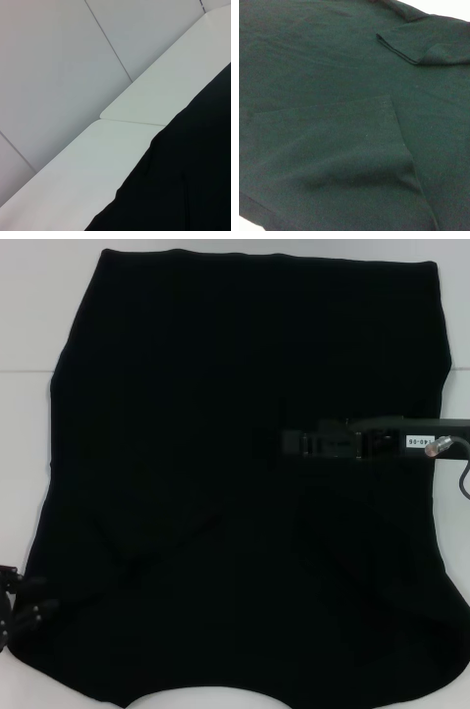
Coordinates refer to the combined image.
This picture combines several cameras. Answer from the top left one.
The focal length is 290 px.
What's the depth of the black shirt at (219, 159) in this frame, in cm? 43.0 centimeters
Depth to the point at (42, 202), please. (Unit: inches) 23.9 inches
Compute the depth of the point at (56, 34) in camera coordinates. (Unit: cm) 78.2 centimeters
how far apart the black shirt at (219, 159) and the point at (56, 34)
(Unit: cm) 54.5 centimeters
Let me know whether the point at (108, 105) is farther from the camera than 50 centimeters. Yes
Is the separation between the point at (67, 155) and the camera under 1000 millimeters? Yes
